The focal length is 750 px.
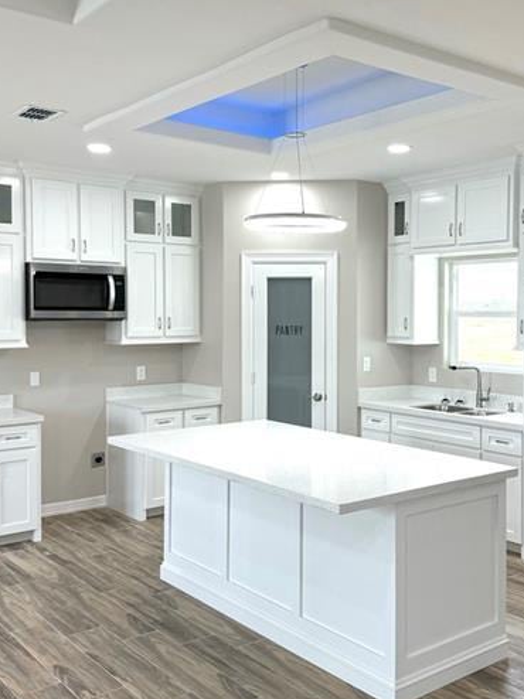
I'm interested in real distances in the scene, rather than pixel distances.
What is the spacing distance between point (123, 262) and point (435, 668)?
12.8 ft

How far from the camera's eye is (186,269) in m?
6.25

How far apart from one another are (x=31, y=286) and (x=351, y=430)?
264 cm

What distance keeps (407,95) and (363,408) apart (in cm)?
248

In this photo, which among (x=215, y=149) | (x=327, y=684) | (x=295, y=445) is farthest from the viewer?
(x=215, y=149)

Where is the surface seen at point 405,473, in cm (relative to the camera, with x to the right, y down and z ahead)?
(64, 55, 329)

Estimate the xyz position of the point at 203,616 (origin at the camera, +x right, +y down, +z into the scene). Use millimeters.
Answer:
(-301, 1385, 3949)

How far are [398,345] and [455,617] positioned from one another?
3.15 m

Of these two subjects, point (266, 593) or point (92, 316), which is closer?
point (266, 593)

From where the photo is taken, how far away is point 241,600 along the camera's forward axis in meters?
3.87

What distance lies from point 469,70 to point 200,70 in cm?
117

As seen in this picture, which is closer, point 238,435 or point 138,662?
point 138,662

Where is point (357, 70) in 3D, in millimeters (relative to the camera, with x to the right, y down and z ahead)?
(567, -1658, 4346)

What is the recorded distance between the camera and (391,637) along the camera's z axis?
303 centimetres

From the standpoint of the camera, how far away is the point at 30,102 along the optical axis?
3.85 m

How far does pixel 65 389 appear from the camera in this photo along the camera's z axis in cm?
598

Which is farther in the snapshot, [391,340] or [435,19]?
[391,340]

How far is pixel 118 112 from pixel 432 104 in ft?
5.60

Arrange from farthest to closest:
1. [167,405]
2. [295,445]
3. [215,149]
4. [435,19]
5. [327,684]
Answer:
[167,405] > [215,149] > [295,445] > [327,684] > [435,19]

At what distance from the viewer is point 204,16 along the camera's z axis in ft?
8.71

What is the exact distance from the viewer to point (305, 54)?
2.94 metres

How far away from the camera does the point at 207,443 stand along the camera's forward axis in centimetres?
411

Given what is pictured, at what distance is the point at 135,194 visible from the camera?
5.98 m
